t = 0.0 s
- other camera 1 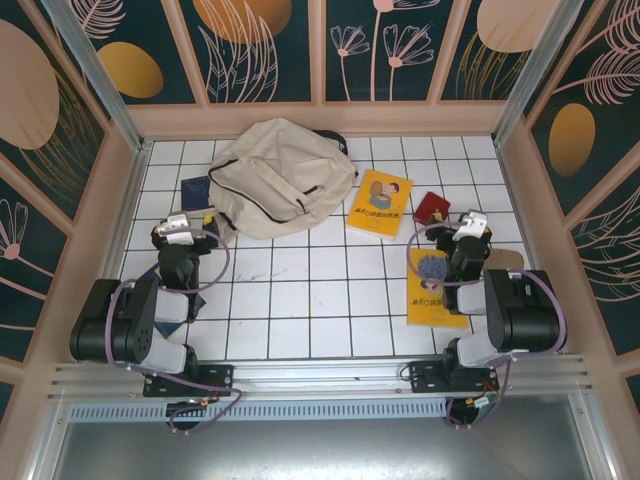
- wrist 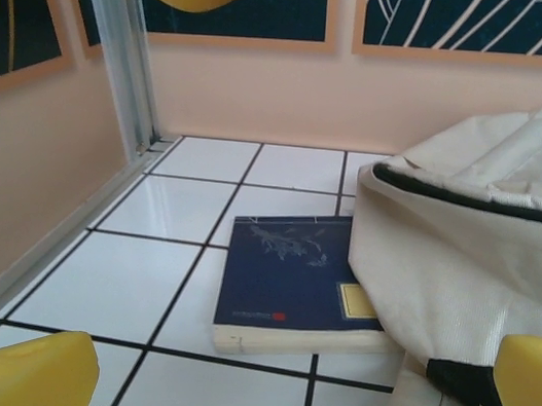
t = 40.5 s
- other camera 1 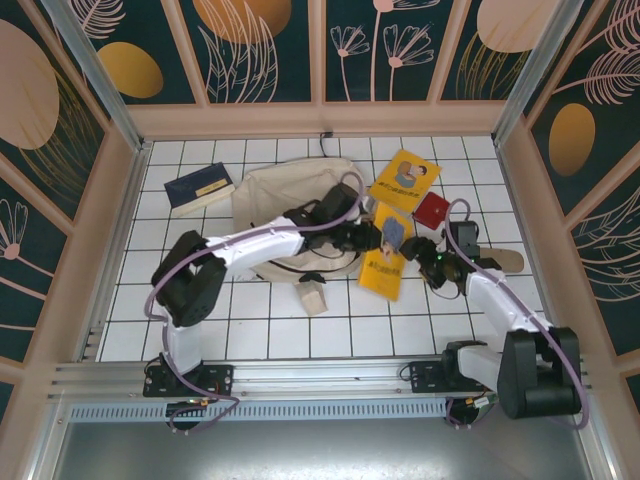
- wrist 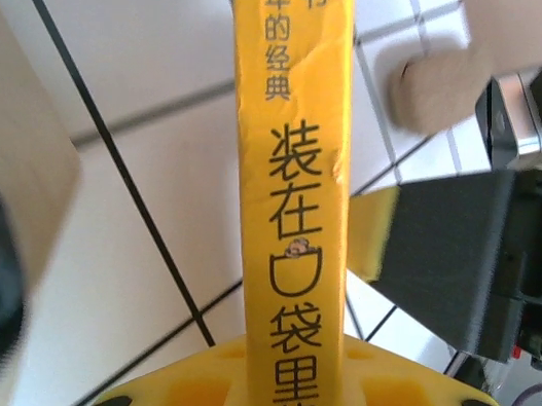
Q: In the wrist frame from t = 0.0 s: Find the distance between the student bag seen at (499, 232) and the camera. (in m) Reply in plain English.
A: The depth is 0.182 m.
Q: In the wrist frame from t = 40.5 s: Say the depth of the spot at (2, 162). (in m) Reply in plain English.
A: 0.159 m from the camera.
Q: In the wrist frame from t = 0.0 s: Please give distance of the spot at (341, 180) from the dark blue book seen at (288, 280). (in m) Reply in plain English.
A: 0.173 m or so.
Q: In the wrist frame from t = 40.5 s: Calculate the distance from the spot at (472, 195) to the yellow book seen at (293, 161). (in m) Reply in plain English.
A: ~0.101 m
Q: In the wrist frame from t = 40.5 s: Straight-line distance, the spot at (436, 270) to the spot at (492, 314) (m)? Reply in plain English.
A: About 0.023 m, straight-line.
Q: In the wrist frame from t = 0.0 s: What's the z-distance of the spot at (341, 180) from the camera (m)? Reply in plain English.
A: Depth: 0.415 m.
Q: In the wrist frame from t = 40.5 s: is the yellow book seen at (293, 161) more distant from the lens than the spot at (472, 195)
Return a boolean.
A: False
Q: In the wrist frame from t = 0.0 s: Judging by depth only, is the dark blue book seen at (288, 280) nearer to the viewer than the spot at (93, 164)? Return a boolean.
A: True
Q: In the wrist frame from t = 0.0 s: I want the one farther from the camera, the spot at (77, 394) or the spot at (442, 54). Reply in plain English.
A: the spot at (442, 54)
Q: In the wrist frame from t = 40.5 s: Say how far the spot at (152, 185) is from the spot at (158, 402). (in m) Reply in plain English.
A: Approximately 0.145 m.
